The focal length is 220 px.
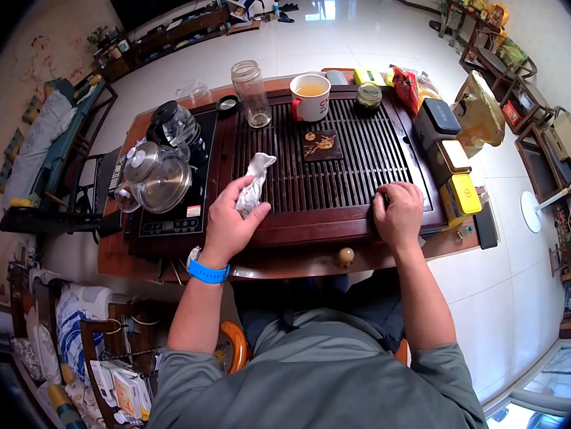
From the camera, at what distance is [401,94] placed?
1.634ft

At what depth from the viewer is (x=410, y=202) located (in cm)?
32.4

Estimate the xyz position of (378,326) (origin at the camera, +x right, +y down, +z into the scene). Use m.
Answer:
(0.249, 0.306, 0.499)

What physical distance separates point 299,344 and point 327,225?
0.232 meters

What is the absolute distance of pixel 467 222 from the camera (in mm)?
441

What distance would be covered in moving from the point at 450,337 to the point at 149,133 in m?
0.767

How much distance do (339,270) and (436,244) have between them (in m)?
0.249

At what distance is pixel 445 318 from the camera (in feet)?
0.926

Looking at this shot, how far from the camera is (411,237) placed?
13.03 inches

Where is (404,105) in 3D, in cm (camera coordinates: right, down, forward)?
(32.8, -30.3, 48.8)

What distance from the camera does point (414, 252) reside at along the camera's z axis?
0.329 metres

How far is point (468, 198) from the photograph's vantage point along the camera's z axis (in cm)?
32.9

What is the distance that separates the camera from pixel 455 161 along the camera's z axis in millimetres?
356

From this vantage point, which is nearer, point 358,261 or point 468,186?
point 468,186

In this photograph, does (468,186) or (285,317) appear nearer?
(468,186)

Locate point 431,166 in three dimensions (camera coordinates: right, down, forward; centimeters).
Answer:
(33.8, -11.1, 42.0)

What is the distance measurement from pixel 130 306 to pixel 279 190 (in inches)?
35.58

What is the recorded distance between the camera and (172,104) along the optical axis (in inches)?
17.19

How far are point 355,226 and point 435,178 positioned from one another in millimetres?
237

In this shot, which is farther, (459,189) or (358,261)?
(358,261)

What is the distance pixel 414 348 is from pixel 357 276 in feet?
2.726
